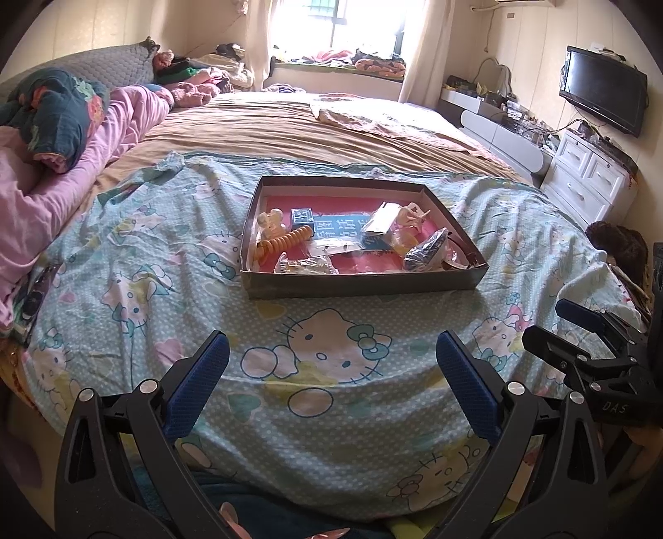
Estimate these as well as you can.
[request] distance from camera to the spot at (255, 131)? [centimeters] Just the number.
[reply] 72.1
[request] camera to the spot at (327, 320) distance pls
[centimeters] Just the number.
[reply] 25.4
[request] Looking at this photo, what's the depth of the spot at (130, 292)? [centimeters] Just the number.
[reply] 23.4
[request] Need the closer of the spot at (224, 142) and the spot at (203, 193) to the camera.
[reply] spot at (203, 193)
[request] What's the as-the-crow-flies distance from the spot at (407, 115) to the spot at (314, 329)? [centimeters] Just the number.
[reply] 133.2
